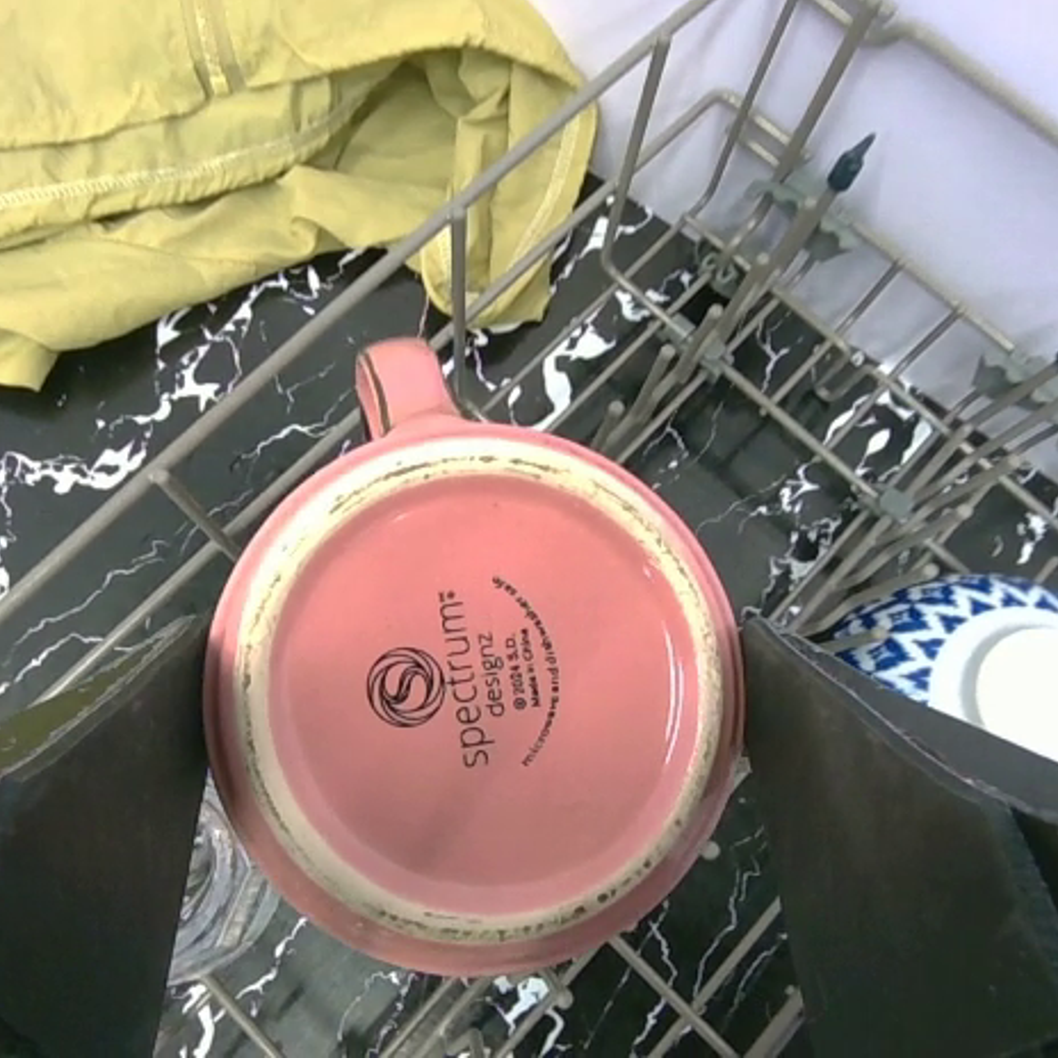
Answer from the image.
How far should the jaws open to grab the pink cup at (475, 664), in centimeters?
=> approx. 8.2 cm
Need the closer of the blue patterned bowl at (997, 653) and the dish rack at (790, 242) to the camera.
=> the blue patterned bowl
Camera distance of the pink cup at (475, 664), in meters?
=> approx. 0.138 m
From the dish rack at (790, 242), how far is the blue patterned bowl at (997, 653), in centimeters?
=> approx. 17.4 cm
